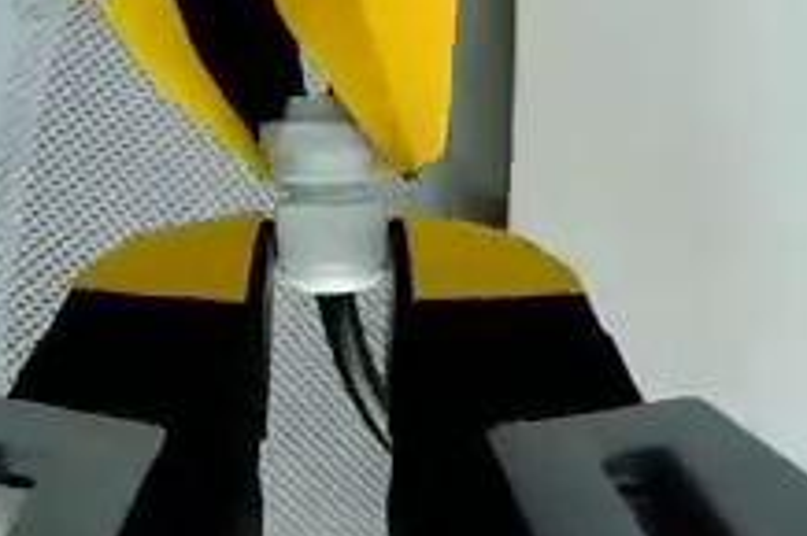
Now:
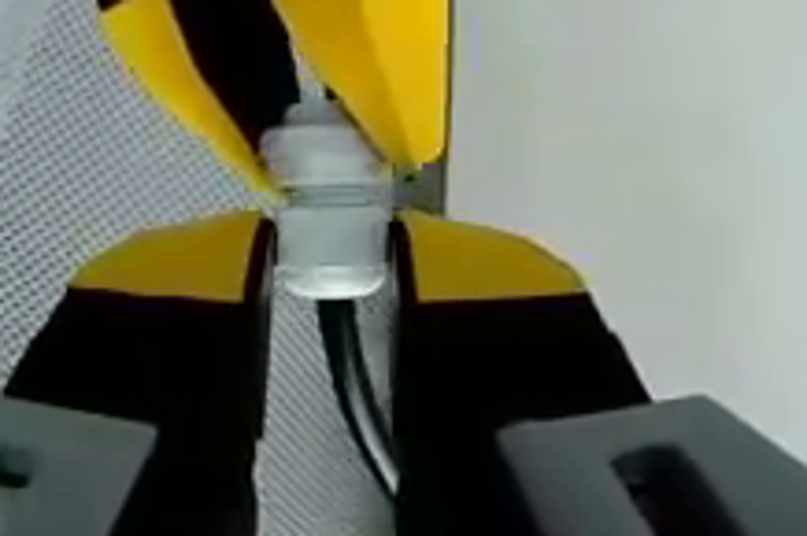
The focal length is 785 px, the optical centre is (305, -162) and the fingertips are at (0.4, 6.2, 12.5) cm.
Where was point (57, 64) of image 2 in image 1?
[97, 12]
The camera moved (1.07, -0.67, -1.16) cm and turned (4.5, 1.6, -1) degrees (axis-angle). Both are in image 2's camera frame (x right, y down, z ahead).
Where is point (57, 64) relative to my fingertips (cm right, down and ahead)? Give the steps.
In image 1: (97, 12)
Lens distortion: too large to triangulate
Depth by eye ~ 27.0 cm
Right of the camera ~ -9.1 cm
Down from the camera ~ 8.3 cm
From the fingertips = (right, down, depth) - fingertips = (-9.1, 8.3, 27.0) - (0.4, 6.2, 12.5) = (-9.5, 2.1, 14.5) cm
Would the fingertips close on that exact spot? no
